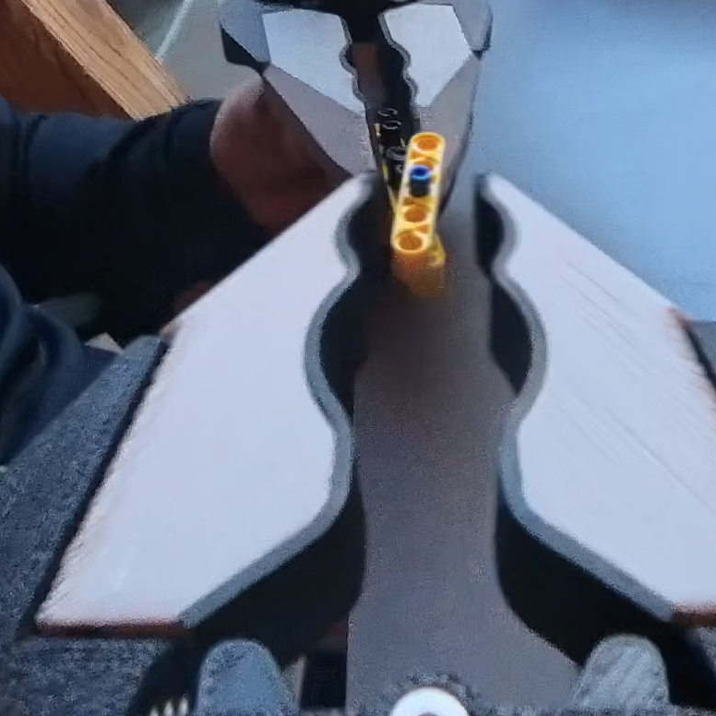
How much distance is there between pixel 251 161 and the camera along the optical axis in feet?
1.078

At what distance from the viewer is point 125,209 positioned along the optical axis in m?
0.423

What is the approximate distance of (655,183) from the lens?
0.879ft

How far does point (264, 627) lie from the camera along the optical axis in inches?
2.85

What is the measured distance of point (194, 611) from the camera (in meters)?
0.068

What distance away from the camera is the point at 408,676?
0.718ft

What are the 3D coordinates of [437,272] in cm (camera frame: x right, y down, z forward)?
(1.7, -1.8, 14.6)

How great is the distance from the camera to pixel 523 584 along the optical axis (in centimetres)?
7.7

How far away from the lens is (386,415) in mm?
282

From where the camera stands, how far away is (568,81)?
33.9 centimetres
